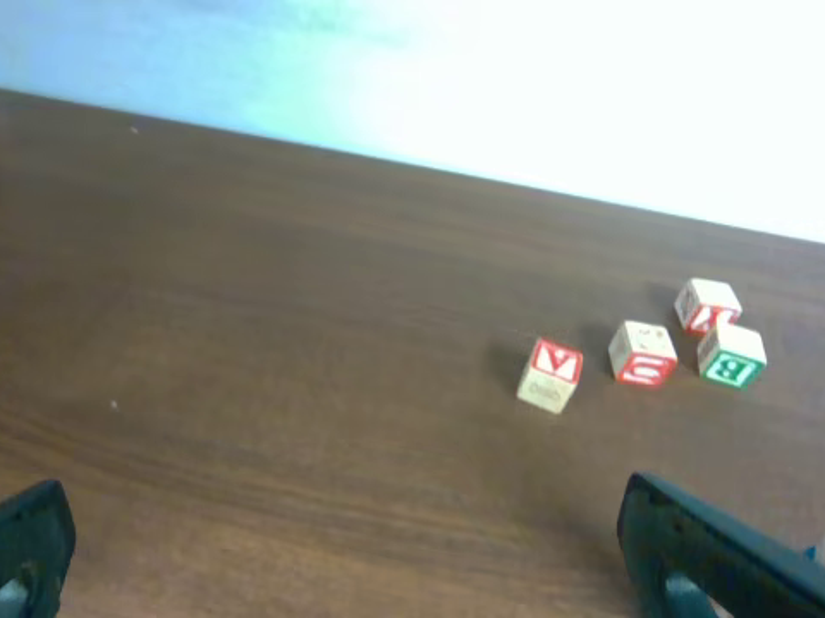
### Tell me how far the end effector's fingertips are from the green-lettered block.
0.393 meters.

